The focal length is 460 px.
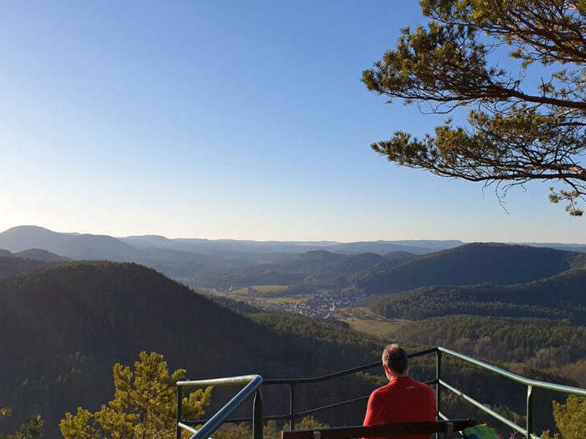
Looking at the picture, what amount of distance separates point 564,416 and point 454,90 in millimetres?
7811

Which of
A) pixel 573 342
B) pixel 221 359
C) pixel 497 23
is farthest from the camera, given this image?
pixel 573 342

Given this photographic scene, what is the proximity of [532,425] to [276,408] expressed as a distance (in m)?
46.3

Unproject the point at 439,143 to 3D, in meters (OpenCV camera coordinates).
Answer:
(2.00, -1.03, 6.32)

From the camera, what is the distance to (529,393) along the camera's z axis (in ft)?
8.27

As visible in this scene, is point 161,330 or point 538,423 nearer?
point 538,423

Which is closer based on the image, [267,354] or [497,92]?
[497,92]

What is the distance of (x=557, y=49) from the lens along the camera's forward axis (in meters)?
5.31

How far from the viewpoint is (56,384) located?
149ft

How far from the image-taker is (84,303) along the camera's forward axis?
58837 millimetres

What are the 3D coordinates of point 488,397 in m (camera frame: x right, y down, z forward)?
(21.56, 19.70, 49.27)

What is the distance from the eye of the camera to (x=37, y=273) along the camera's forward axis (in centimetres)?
6110

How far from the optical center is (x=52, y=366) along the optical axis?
49222mm

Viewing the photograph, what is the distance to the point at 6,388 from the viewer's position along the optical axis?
45.7 m

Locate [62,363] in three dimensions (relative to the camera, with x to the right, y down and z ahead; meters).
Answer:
(-25.42, 16.03, 49.82)

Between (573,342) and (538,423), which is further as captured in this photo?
(573,342)

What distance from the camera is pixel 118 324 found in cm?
5702

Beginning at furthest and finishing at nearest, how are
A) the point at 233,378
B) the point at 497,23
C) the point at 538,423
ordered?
the point at 538,423 → the point at 497,23 → the point at 233,378

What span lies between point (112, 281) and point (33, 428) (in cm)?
5736

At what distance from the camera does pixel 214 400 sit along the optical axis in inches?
1813

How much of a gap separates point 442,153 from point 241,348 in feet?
175

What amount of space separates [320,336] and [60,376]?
1278 inches

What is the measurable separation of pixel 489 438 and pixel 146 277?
220ft
